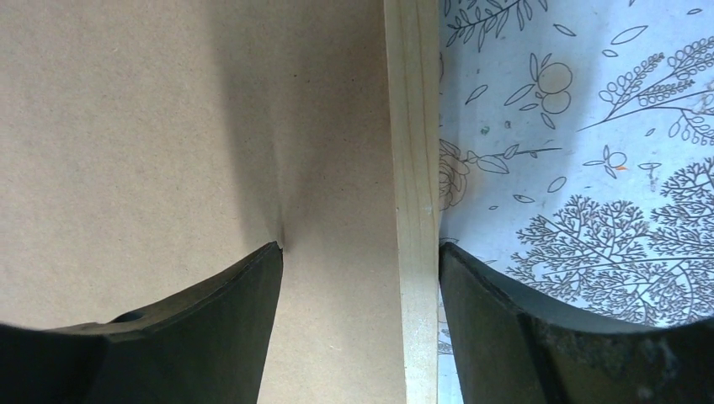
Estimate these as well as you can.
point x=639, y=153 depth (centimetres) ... 12.2
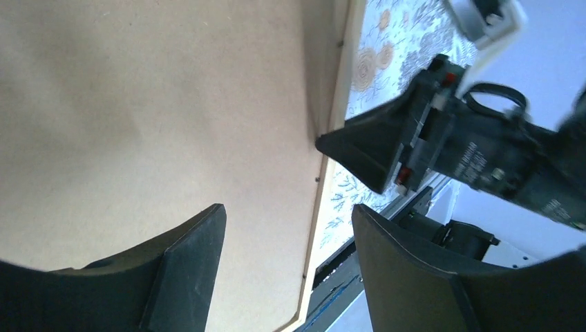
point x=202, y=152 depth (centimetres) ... 21.0
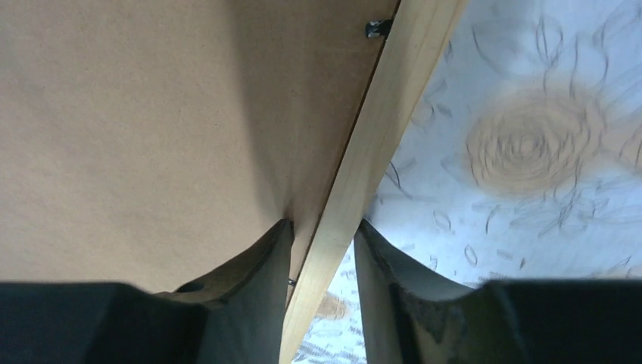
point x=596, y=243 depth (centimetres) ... 12.8
